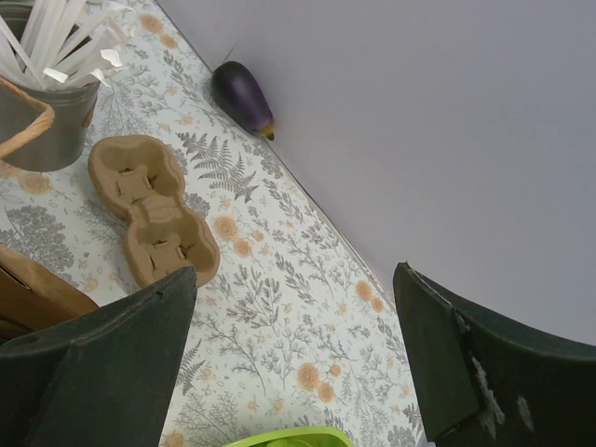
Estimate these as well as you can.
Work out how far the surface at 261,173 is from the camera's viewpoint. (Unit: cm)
65.2 cm
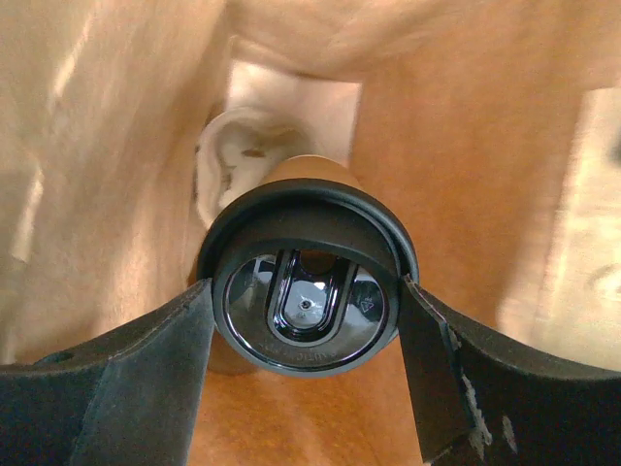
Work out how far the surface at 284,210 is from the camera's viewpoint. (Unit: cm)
13.5 cm
